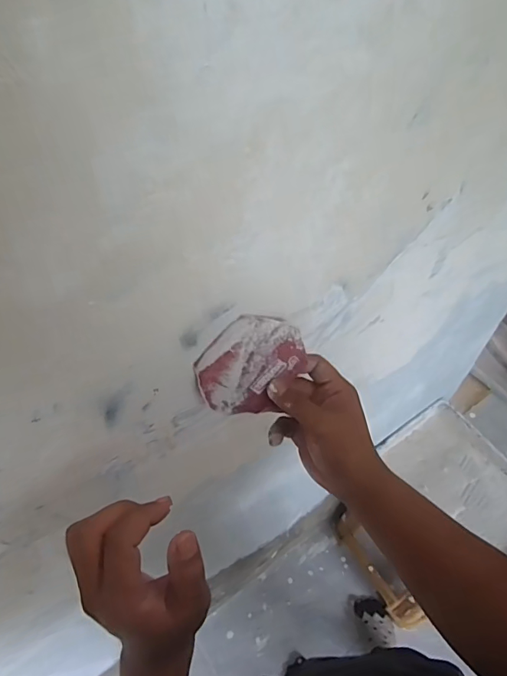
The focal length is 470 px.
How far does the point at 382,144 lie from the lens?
332mm

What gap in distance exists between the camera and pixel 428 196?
16.39 inches

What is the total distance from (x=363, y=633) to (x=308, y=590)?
0.180m

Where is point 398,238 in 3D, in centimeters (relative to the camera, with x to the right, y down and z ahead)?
(13.4, -9.1, 43.9)

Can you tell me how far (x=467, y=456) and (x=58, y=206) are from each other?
1.058 metres

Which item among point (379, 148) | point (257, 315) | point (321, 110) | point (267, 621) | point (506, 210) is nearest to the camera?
point (321, 110)

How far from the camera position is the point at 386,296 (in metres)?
0.505

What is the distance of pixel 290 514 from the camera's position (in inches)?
40.58

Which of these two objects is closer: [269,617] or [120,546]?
[120,546]

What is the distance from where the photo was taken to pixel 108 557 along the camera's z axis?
0.288m

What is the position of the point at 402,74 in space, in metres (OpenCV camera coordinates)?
(0.092, -0.162, 0.300)

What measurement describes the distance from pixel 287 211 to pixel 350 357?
28.3cm

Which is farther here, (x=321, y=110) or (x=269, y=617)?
(x=269, y=617)

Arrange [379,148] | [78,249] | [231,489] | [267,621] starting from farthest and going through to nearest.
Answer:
[267,621]
[231,489]
[379,148]
[78,249]

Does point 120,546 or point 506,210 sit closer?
point 120,546

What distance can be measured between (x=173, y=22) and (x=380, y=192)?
0.213 m

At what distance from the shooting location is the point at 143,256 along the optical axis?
10.58 inches

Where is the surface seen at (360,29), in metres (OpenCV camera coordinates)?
(0.057, -0.163, 0.260)

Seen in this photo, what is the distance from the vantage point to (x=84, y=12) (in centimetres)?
18.2

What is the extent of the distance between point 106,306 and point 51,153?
95mm

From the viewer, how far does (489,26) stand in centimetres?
31.5

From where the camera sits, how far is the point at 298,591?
4.279ft
